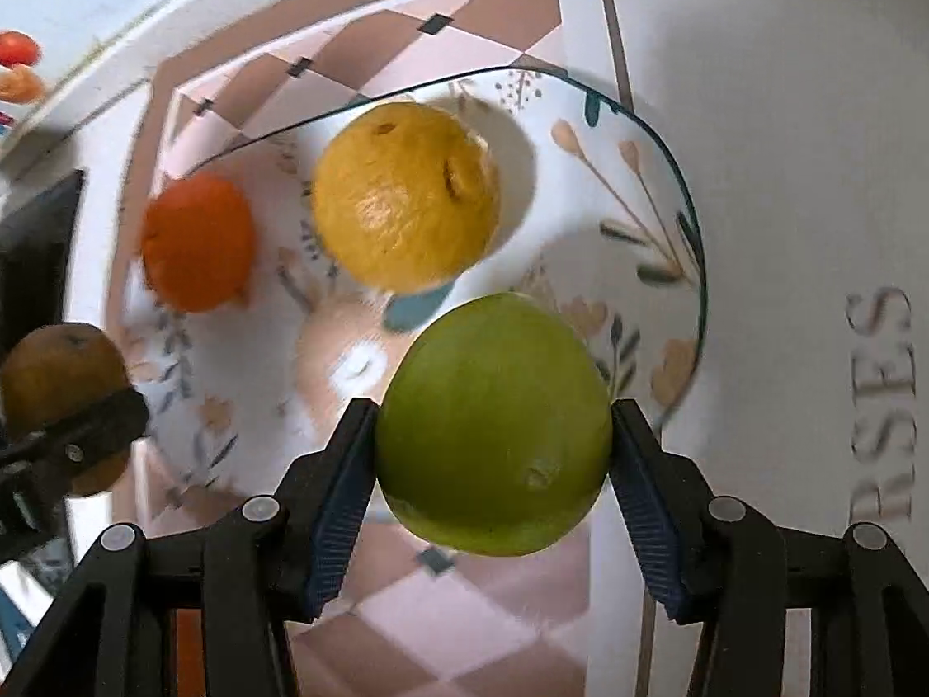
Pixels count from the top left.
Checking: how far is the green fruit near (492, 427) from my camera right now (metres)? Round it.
0.09 metres.
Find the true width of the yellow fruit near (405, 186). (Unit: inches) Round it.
2 inches.
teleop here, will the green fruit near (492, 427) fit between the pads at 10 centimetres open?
Yes.
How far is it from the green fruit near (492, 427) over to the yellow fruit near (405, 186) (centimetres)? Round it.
8 centimetres.
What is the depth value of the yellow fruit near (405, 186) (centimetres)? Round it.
14 centimetres.
